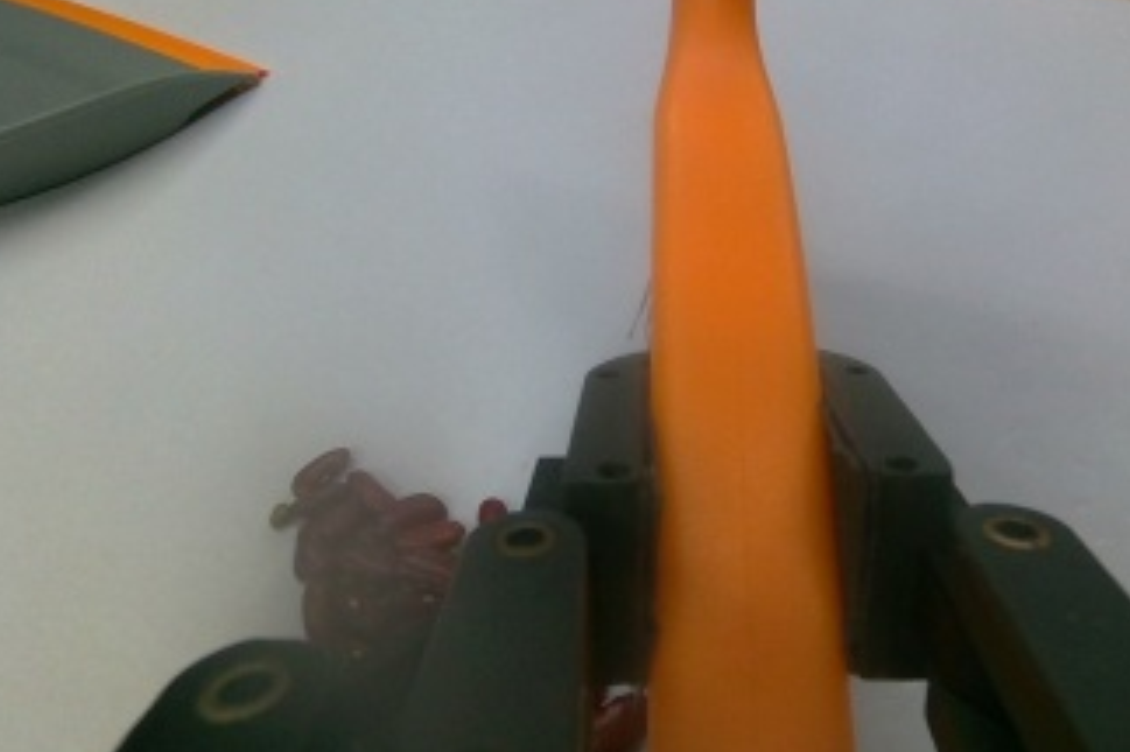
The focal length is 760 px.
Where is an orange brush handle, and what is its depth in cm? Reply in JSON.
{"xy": [750, 718], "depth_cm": 7.2}
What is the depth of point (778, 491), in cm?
8.3
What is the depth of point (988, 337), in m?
0.189
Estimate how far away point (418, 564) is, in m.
0.166
